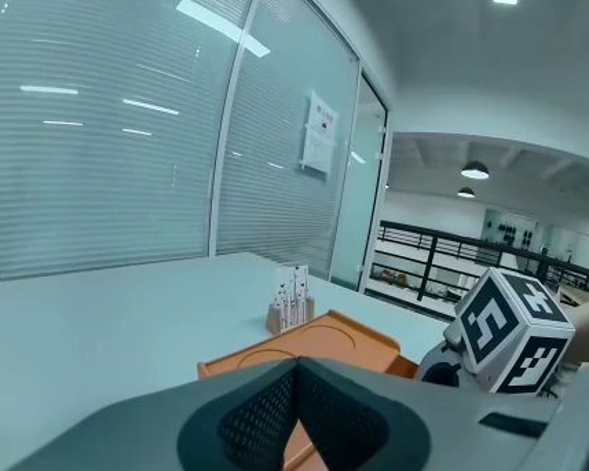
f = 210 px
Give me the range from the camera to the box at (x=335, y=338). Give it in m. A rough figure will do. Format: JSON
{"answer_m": 0.3}

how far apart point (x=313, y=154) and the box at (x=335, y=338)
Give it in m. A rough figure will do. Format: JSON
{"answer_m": 1.2}

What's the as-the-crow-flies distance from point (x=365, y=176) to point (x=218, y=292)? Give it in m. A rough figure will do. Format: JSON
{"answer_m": 2.0}

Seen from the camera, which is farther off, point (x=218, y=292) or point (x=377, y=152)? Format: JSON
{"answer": "point (x=377, y=152)"}

